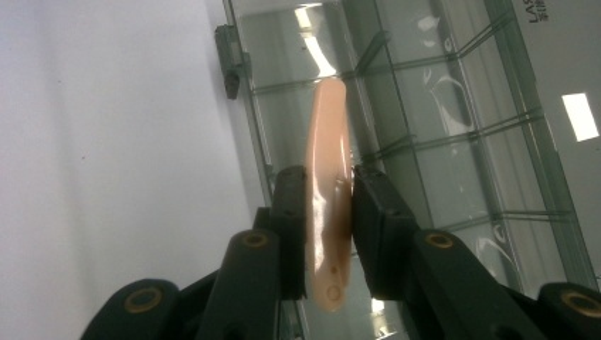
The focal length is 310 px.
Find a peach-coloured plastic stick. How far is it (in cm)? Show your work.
Location: (328, 152)
Opposite edges: (328, 78), (328, 310)
Apparent size = 310 - 78 = 232 px
Actual size ≈ 7.0 cm
Depth = focal length * actual size / apparent size = 310 * 7.0 / 232 = 9.4 cm
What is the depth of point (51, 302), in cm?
14.8
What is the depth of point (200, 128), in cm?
16.2
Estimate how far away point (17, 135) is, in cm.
15.4
